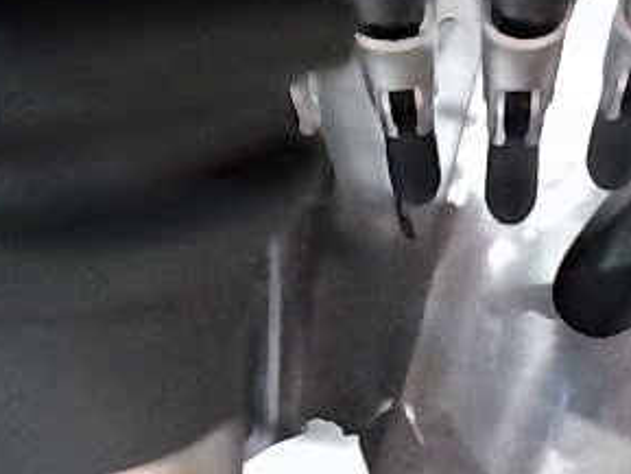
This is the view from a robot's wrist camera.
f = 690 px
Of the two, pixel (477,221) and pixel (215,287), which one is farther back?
pixel (477,221)

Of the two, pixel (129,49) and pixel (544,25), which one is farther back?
pixel (544,25)

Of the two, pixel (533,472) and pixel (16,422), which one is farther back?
pixel (533,472)

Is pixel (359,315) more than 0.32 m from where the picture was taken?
Yes

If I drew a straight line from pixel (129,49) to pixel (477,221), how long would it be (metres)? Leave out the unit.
0.494

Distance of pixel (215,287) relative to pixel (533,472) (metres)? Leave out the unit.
0.489

